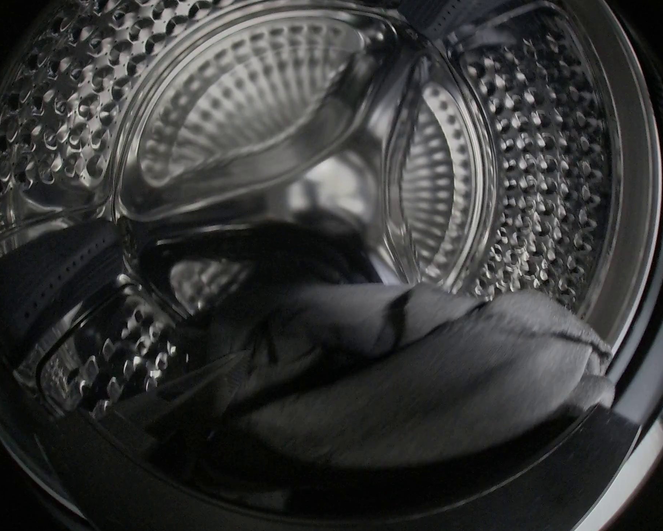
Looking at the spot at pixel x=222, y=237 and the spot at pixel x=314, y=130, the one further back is the spot at pixel x=222, y=237.
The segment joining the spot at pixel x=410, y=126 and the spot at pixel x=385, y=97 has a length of 0.042 m.
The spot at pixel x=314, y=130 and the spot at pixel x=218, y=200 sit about 0.108 m from each other.
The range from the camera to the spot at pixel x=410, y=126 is 0.162 m.
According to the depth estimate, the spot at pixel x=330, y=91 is 0.134 m from the camera.
